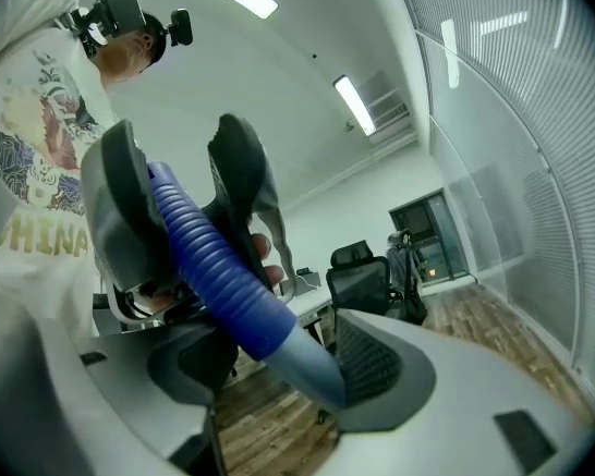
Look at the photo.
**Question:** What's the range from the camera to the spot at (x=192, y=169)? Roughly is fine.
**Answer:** About 2.8m

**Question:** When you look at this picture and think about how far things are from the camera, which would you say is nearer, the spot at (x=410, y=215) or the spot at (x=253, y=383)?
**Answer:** The spot at (x=253, y=383)

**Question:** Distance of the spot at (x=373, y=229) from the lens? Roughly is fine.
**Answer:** About 3.4m

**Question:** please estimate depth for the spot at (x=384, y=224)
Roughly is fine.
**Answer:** About 3.3m

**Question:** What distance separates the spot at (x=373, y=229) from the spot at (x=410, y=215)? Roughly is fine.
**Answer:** About 0.8m

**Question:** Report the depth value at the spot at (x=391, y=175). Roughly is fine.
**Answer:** About 3.1m

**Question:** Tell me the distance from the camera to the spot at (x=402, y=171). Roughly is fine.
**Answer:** About 2.9m

